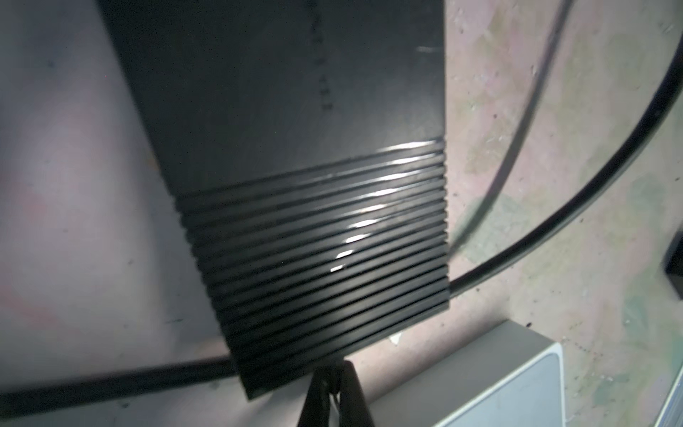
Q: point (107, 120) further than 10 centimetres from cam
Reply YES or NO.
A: NO.
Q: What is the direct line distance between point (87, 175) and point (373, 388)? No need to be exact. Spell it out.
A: Thirteen centimetres.
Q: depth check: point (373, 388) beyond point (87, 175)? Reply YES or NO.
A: YES.
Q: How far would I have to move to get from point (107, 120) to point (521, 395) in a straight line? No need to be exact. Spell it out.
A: Eighteen centimetres.
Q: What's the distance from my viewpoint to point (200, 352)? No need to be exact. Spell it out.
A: Eight centimetres.
